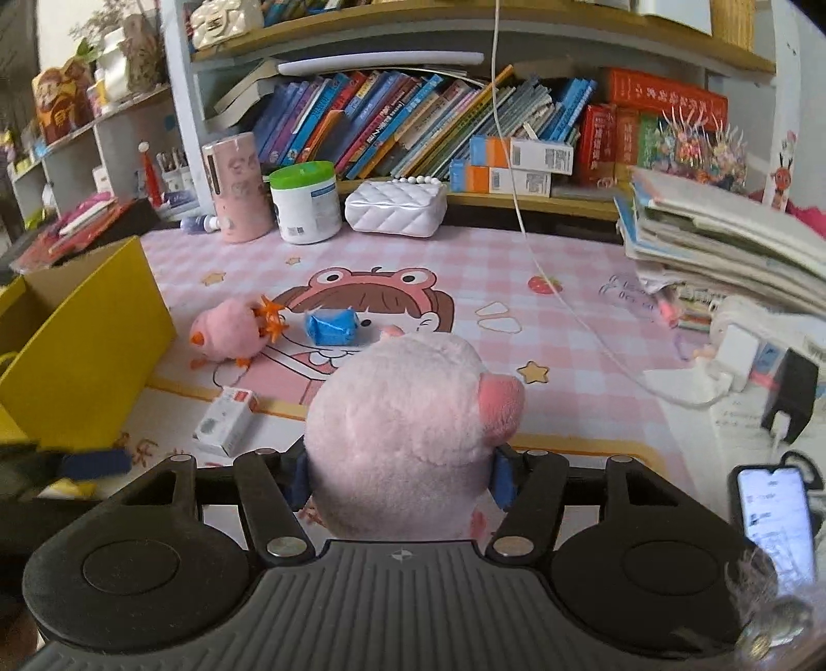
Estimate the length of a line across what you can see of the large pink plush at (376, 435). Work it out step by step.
Physical size ≈ 5.8 cm
Opposite edges: (305, 434), (509, 438)
Apparent size = √((509 - 305)² + (438 - 434)²) = 204 px
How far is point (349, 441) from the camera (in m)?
0.100
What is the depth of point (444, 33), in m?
0.455
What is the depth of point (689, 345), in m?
0.295
